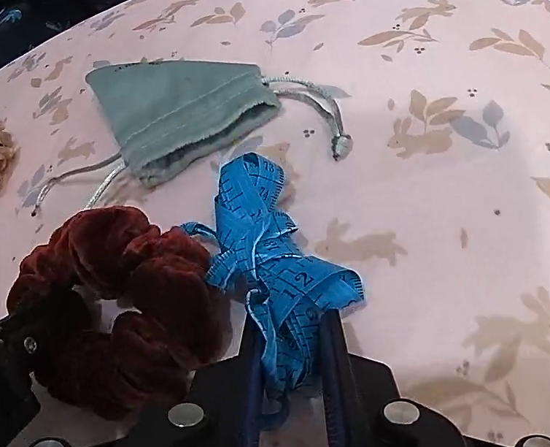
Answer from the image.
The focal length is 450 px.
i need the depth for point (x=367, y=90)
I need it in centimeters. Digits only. 17.9
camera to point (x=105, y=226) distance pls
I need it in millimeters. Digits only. 143
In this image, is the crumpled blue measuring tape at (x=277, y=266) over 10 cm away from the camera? yep
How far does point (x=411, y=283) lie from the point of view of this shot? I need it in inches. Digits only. 5.2
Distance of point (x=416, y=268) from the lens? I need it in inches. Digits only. 5.3
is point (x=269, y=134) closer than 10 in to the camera yep
